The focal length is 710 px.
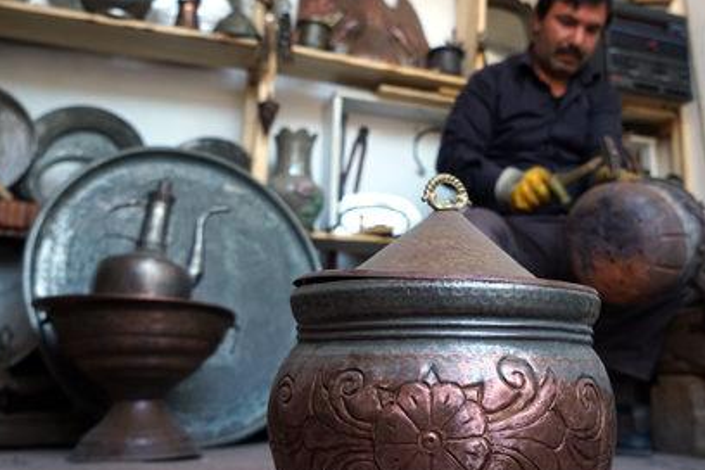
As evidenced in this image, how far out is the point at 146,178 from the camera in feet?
7.94

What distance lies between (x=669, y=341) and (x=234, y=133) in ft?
6.23

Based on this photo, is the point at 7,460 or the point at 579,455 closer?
the point at 579,455

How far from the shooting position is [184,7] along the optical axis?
9.06ft

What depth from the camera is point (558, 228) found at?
2.04m

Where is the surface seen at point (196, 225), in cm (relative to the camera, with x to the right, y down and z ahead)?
(-52, -3, 240)

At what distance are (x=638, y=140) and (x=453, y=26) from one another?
3.68 ft

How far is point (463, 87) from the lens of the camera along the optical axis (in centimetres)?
269

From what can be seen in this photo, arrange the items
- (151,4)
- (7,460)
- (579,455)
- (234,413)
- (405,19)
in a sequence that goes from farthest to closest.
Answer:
(405,19), (151,4), (234,413), (7,460), (579,455)

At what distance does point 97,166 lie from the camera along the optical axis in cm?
233

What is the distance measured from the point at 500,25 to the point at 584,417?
9.71 ft

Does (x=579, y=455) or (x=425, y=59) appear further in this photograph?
(x=425, y=59)

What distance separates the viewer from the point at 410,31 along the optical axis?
10.6ft

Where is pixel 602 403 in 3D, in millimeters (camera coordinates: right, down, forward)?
(302, 204, 839)

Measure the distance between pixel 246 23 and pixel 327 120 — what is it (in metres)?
0.55

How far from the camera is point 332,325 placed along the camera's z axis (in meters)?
0.86

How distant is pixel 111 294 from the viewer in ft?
6.04

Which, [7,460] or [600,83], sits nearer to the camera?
[7,460]

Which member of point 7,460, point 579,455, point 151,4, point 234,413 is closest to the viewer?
point 579,455

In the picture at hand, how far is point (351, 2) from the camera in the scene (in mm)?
3188

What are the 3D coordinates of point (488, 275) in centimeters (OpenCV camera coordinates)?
(16, 5, 81)

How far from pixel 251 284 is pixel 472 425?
1.76m

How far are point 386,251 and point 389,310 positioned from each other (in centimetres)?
14
